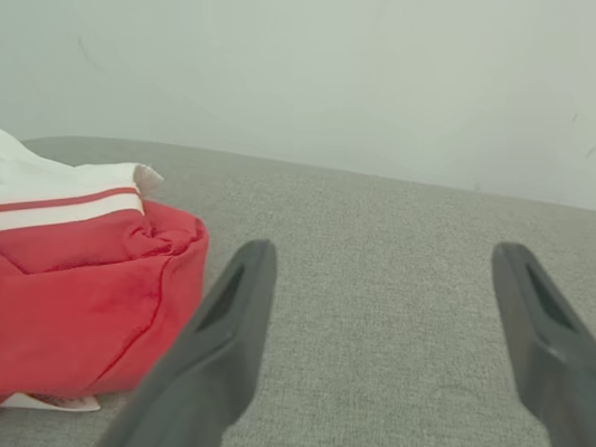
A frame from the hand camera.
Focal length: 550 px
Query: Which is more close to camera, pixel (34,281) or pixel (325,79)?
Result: pixel (34,281)
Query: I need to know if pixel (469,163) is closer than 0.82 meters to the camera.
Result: Yes
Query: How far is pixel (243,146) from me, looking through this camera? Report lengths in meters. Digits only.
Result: 0.646
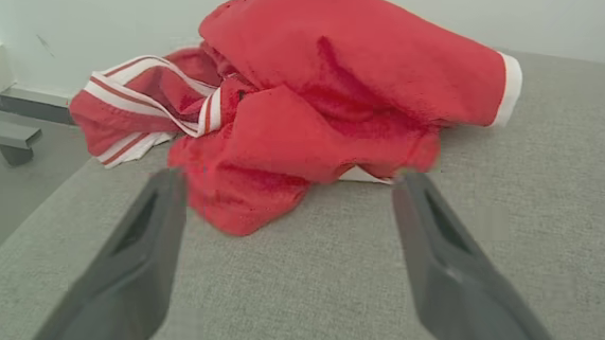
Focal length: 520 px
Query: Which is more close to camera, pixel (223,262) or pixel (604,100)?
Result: pixel (223,262)
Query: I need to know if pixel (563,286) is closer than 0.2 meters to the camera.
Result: No
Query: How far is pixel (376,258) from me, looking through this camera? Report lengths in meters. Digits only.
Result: 0.290
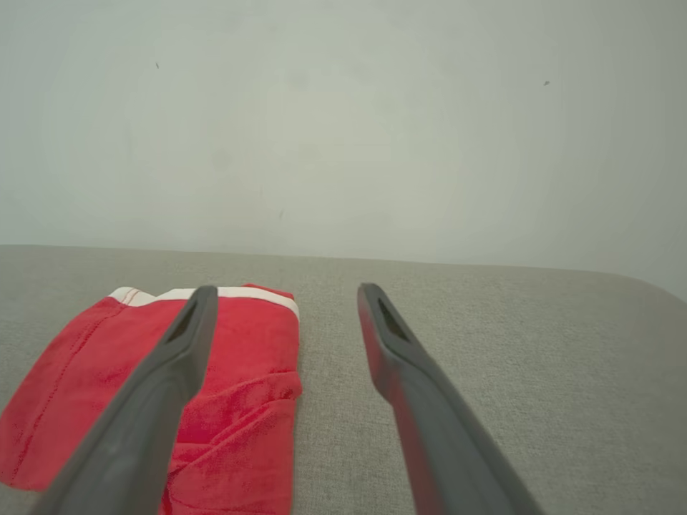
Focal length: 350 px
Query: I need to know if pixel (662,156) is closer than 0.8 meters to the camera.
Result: Yes
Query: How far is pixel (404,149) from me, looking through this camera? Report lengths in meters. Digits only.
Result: 0.559
